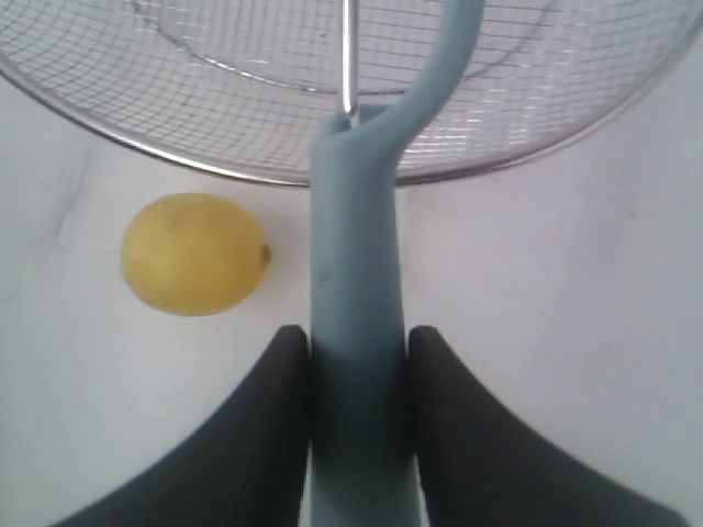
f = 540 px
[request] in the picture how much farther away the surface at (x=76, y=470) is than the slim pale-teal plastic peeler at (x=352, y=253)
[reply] Relative to the slim pale-teal plastic peeler at (x=352, y=253), the surface at (x=76, y=470) is further back by 0.194 metres.
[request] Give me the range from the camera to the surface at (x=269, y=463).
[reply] From where the picture was taken, the surface at (x=269, y=463) is about 0.074 metres away.
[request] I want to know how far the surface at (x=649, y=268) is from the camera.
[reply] From the viewpoint of this photo, the surface at (x=649, y=268) is 0.253 metres away.
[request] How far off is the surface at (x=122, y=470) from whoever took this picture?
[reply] The distance between the lens and the surface at (x=122, y=470) is 0.300 metres.
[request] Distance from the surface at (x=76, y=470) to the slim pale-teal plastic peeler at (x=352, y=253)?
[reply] As the crow flies, the slim pale-teal plastic peeler at (x=352, y=253) to the surface at (x=76, y=470) is 0.277 metres.
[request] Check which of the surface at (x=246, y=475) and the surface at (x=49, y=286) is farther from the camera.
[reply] Between the surface at (x=246, y=475) and the surface at (x=49, y=286), the object deeper in the scene is the surface at (x=49, y=286).
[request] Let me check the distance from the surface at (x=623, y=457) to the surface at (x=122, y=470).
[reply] The real-world distance between the surface at (x=623, y=457) and the surface at (x=122, y=470) is approximately 0.259 metres.
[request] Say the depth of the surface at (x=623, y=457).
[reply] The surface at (x=623, y=457) lies at roughly 0.262 metres from the camera.
